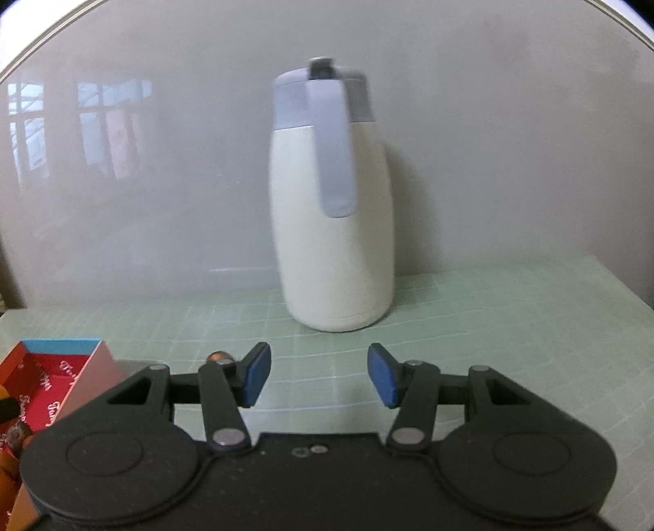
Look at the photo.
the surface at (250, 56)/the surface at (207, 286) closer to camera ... surface at (250, 56)
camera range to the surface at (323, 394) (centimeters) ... 25.3
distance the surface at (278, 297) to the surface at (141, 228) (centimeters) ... 24.6
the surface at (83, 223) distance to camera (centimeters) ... 40.9
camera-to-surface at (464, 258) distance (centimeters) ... 42.9
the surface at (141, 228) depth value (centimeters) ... 41.6
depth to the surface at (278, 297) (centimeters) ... 41.2
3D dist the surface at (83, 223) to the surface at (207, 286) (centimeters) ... 26.6
